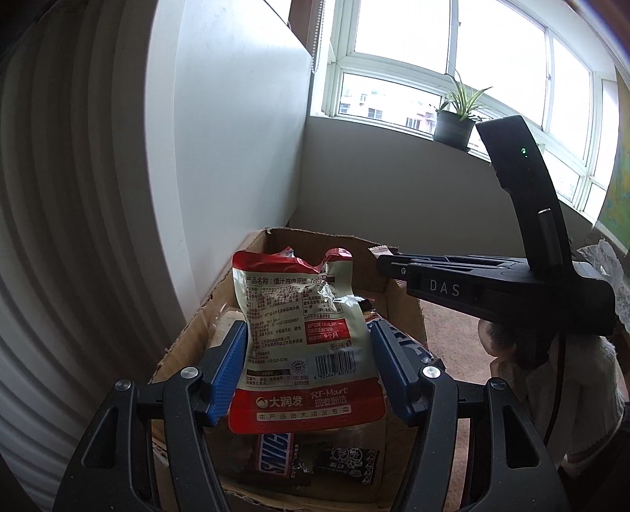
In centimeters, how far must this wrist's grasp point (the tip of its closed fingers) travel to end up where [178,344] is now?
9.1

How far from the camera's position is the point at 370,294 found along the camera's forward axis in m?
0.29

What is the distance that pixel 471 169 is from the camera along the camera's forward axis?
65.4 centimetres

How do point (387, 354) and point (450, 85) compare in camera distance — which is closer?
point (387, 354)

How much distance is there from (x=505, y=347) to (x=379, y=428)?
114 millimetres

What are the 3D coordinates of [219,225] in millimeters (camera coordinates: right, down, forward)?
(-115, -46, 288)

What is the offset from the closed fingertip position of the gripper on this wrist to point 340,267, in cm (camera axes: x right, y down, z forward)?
(1.7, -3.1, 0.5)

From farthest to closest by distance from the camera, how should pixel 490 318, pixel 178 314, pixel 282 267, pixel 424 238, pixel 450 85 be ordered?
1. pixel 450 85
2. pixel 424 238
3. pixel 178 314
4. pixel 282 267
5. pixel 490 318

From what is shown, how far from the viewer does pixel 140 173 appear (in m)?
0.13

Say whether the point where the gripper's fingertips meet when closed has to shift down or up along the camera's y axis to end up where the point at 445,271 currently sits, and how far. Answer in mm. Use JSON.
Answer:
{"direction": "up", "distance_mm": 30}

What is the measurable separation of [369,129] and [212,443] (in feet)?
2.64

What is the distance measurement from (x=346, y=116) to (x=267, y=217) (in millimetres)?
1160

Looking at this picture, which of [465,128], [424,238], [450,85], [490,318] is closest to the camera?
[490,318]

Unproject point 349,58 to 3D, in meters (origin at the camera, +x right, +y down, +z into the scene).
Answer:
(0.231, -1.194, 1.042)

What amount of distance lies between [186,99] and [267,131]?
0.25 meters

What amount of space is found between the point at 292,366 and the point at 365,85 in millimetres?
1591

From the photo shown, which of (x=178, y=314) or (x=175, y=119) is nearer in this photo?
(x=175, y=119)

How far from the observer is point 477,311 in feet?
0.28

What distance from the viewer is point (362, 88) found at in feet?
3.90

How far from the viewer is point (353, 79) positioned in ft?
3.81

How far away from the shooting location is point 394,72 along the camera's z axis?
1051 millimetres

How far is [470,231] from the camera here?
2.528 feet

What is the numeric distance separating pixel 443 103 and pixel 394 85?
86.8cm

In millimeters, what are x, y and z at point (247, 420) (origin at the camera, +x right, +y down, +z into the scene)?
(-29, 72, 91)

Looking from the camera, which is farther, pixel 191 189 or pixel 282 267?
pixel 191 189

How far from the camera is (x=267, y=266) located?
137 millimetres

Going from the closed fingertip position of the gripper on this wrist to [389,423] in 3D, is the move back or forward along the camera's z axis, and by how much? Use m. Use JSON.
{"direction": "forward", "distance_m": 0.021}
